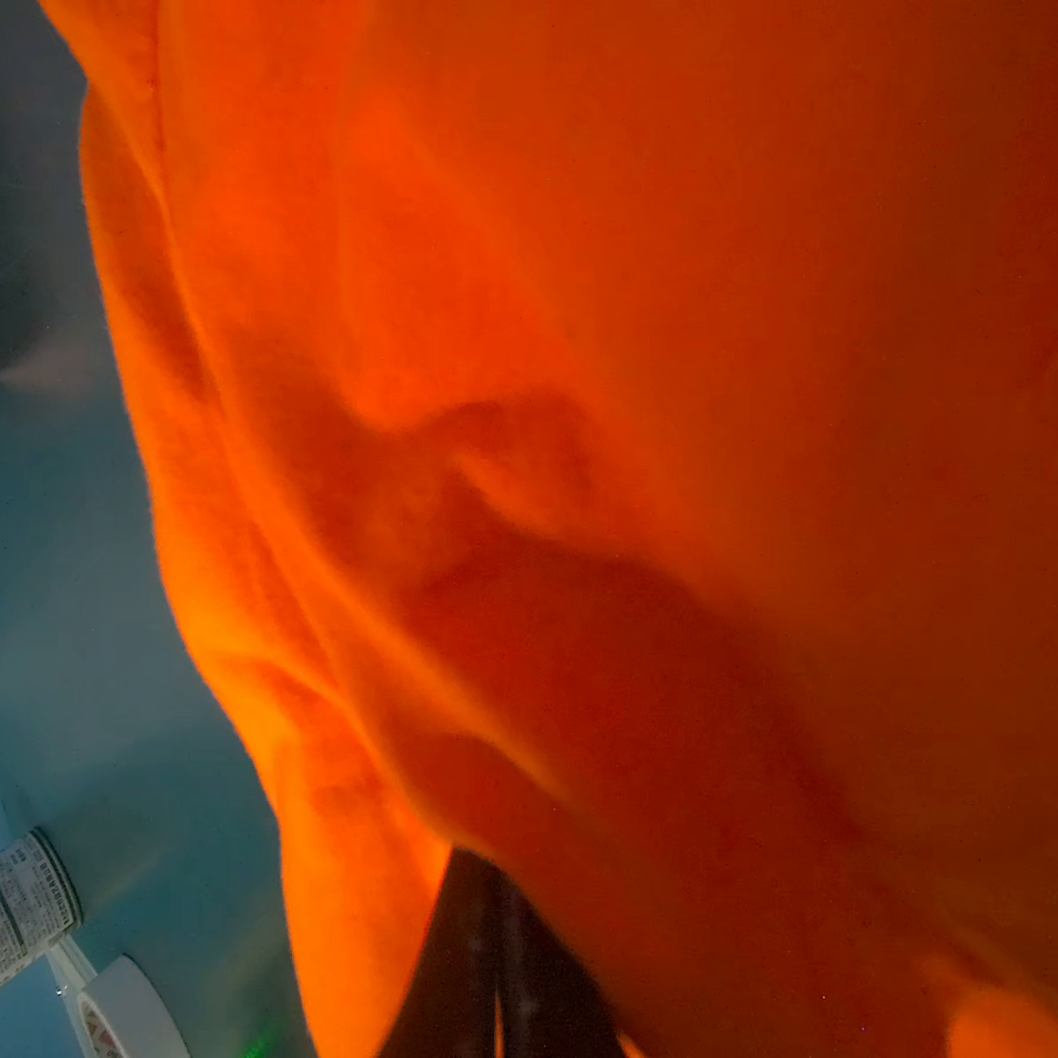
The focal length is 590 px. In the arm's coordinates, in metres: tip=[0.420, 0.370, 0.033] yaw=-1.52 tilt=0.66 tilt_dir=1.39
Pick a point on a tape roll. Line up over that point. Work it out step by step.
Tape roll: at (124, 1016)
Spot straight below the gripper: (530, 774)
Error right in the picture: about -0.253 m
Error up in the picture: about -0.285 m
Picture right, in the arm's axes = (cos(yaw), sin(yaw)) = (cos(-1.52), sin(-1.52)) = (0.051, -0.999)
Picture up, in the arm's axes = (-sin(yaw), cos(yaw)) = (0.999, 0.051)
Move = error right * picture right + error up * picture up = -0.253 * (0.051, -0.999) + (-0.285) * (0.999, 0.051) = (-0.298, 0.238) m
Goal = tip + move = (0.420, 0.370) + (-0.298, 0.238) = (0.122, 0.608) m
Length of the move = sqrt((-0.298)^2 + 0.238^2) = 0.381 m
Lined up before the move (within 0.02 m)? 0.381 >= 0.02, so no
